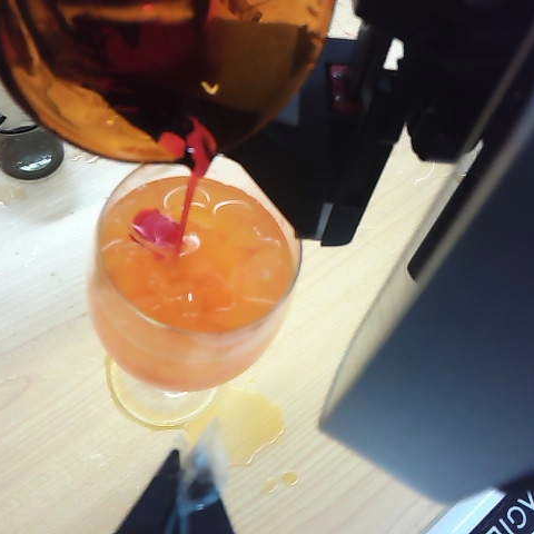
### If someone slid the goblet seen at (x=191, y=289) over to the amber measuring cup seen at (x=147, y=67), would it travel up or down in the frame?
Up

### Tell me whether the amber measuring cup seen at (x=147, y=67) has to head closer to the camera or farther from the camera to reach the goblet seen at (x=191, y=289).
Farther

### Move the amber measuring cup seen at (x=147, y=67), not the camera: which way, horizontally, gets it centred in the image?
Right

